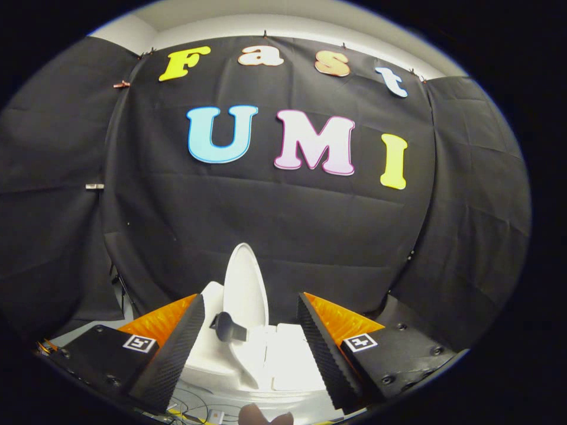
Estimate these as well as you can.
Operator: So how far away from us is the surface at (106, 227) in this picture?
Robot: Depth: 709 millimetres.
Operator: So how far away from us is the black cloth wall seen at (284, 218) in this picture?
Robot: Depth: 876 millimetres.
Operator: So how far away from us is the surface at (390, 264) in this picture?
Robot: Depth: 960 millimetres.
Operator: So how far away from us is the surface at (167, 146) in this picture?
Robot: Depth: 765 millimetres.
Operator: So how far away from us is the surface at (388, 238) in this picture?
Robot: Depth: 917 millimetres.
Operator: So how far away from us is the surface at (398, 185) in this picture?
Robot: Depth: 855 millimetres.
